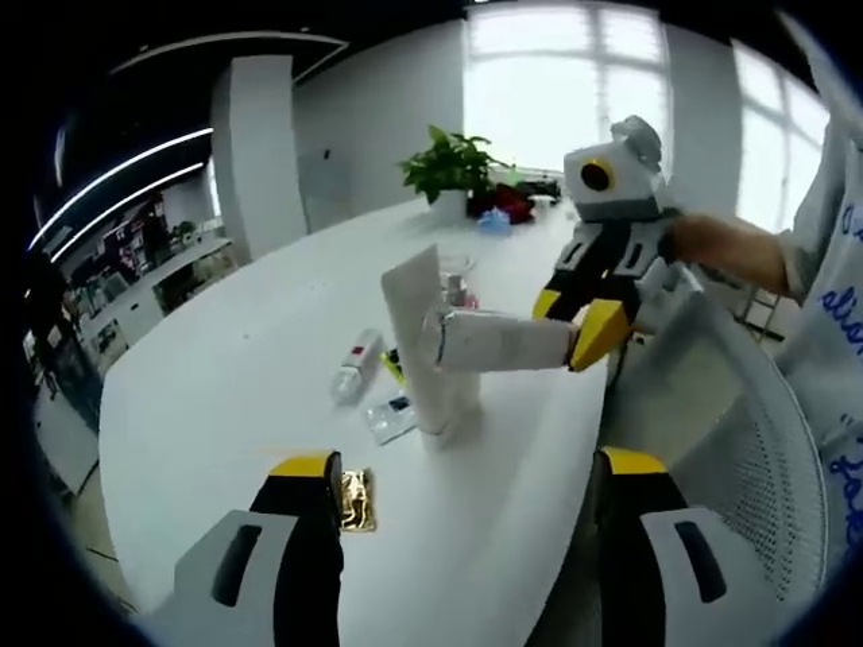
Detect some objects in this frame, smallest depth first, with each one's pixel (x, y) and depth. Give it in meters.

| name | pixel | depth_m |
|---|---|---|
| white tube | [464, 339] | 0.123 |
| white tube | [411, 290] | 0.173 |
| gold foil packet | [356, 491] | 0.224 |
| blue plastic bag | [492, 221] | 0.835 |
| green potted plant | [453, 167] | 0.846 |

